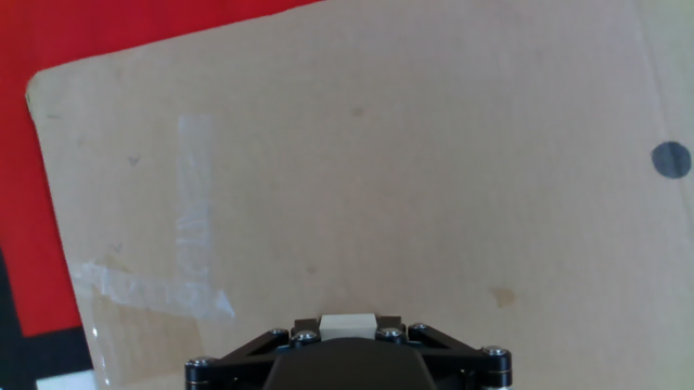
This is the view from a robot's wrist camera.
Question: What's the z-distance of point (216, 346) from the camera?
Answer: 10.4 in

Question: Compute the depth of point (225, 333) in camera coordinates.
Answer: 10.4 in

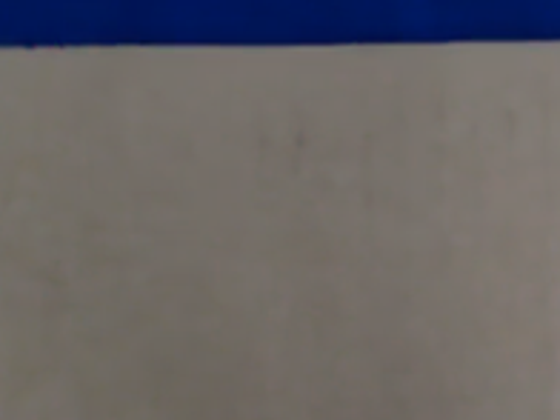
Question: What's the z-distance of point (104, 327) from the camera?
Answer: 11.6 in

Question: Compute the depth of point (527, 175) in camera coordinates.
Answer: 11.1 in

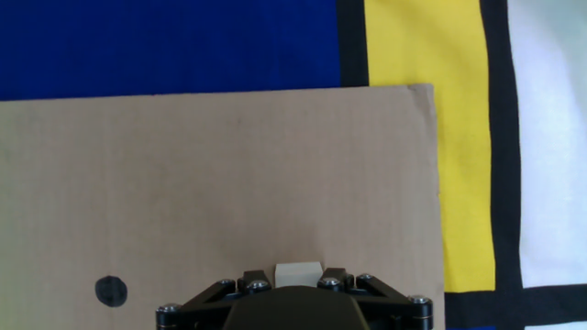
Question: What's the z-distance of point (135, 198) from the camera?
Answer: 11.4 in

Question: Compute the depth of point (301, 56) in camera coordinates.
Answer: 11.6 in

